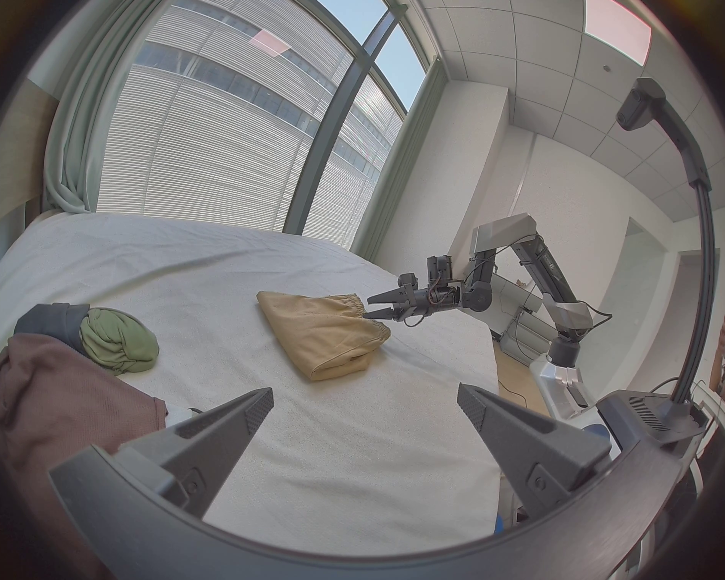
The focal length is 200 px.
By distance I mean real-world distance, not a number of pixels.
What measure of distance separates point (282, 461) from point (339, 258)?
1.102 meters

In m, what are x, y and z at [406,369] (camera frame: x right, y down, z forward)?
(0.100, 0.179, 0.422)

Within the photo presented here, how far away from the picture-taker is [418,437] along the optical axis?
0.260m

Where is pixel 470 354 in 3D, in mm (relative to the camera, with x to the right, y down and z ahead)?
(373, 224, 615)

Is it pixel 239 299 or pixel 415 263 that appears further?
pixel 415 263

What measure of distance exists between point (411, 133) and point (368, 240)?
1270mm

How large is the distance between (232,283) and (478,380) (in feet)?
2.351

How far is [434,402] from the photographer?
34.9cm

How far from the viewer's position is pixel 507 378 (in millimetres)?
1518

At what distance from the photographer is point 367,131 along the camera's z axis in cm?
153.4

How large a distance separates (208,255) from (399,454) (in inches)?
27.65

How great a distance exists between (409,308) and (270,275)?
1.427 feet

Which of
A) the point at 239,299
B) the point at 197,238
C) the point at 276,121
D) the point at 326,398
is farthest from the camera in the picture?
the point at 276,121

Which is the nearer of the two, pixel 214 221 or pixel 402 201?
pixel 214 221

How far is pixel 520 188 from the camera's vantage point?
2.023 meters

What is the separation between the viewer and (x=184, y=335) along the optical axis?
248mm

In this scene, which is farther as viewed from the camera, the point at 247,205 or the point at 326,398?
the point at 247,205

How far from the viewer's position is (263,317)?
1.271ft

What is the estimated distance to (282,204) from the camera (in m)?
1.378

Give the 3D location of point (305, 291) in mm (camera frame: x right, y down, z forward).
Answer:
(-172, 5, 585)

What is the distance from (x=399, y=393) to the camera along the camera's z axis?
13.48 inches

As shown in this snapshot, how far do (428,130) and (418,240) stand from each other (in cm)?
136.9

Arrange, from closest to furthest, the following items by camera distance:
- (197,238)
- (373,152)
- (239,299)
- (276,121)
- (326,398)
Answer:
(326,398)
(239,299)
(197,238)
(276,121)
(373,152)
